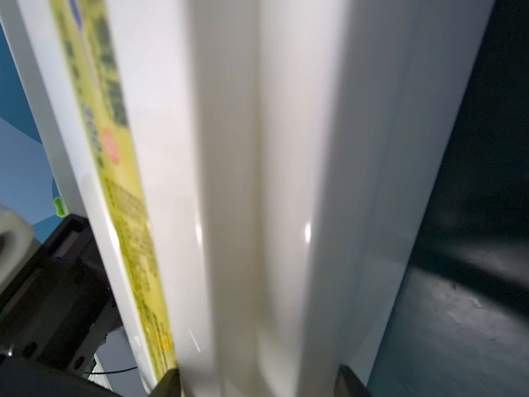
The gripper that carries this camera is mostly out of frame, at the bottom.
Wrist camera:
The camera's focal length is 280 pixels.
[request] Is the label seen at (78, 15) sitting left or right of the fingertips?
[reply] Left
